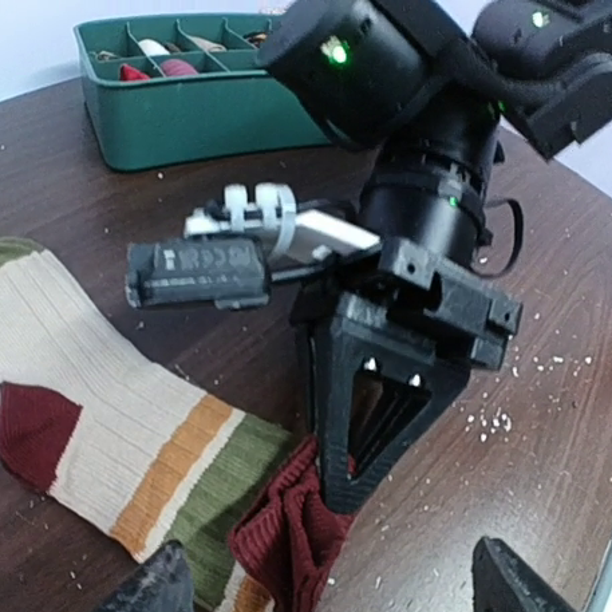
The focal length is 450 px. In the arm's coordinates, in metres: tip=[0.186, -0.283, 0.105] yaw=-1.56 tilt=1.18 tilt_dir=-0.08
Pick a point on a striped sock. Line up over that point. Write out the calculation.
Striped sock: pixel (133, 447)
Spot straight below the gripper: (289, 605)
Offset right in the image ~ -0.075 m
Offset up in the image ~ 0.064 m
Image right, in the arm's axes = (cos(yaw), sin(yaw)) = (cos(-1.56), sin(-1.56)) = (0.011, -1.000)
Image up, in the arm's axes = (-sin(yaw), cos(yaw)) = (1.000, 0.011)
Move = offset right * image right + offset up * image up = -0.075 * (0.011, -1.000) + 0.064 * (1.000, 0.011) = (0.063, 0.076) m
Goal = tip + move = (0.186, -0.283) + (0.063, 0.076) = (0.249, -0.207) m
Distance to move = sqrt(0.063**2 + 0.076**2) = 0.099 m
Lined up before the move (within 0.02 m)? 0.099 >= 0.02, so no
